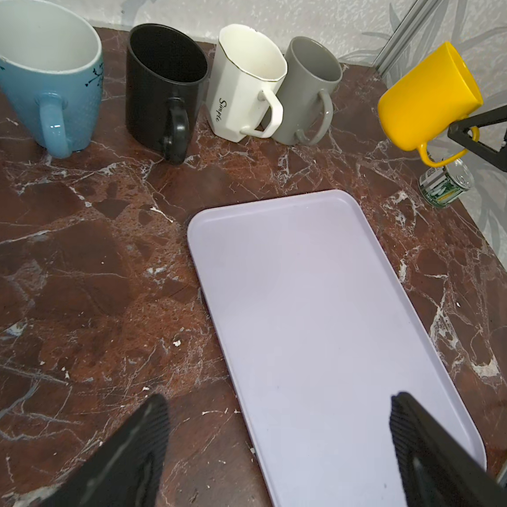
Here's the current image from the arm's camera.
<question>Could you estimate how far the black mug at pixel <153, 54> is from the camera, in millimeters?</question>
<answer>It's roughly 330 millimeters from the lens.</answer>
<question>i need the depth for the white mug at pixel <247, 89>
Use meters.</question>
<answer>Close to 0.337 meters.</answer>
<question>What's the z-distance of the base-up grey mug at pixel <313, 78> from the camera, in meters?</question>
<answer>Roughly 0.375 meters.</answer>
